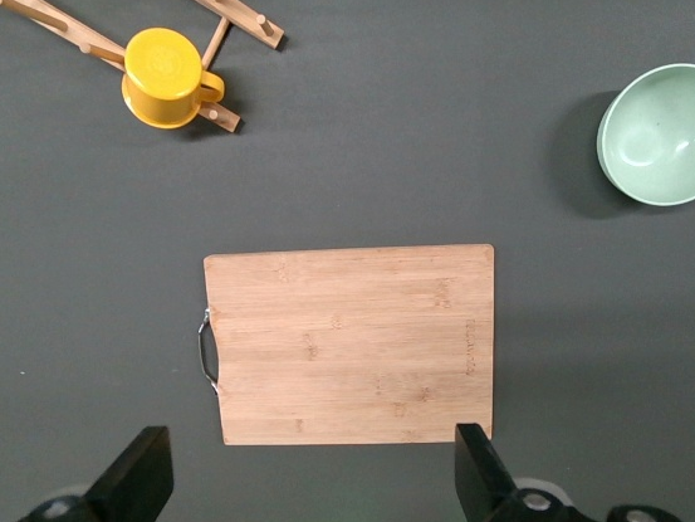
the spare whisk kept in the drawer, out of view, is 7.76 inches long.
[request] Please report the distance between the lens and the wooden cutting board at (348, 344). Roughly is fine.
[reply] ~571mm
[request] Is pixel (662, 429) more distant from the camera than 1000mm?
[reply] No
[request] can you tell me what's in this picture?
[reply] a cutting board lies on a dark grey surface, with a yellow mug on a wooden peg rack at the top left, a pale green bowl at the right, and black gripper parts along the bottom edge.
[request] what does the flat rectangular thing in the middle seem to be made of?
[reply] it looks like it's made of light-coloured wood, maybe bamboo.
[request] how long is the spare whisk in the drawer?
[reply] 7.76 inches
